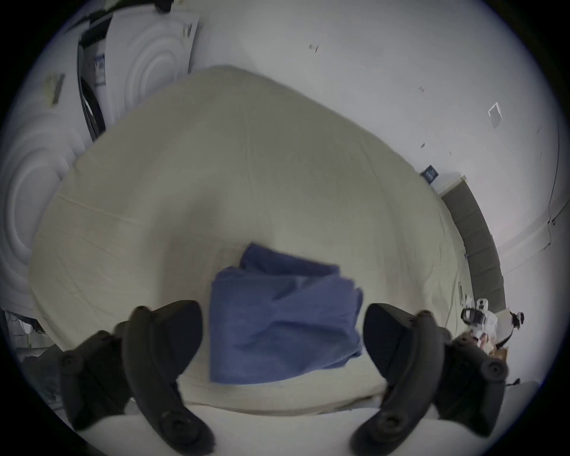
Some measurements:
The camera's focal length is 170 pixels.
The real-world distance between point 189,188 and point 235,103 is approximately 34.2 cm.
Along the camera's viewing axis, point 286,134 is 41.0 cm out.
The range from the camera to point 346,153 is 50.2 cm.
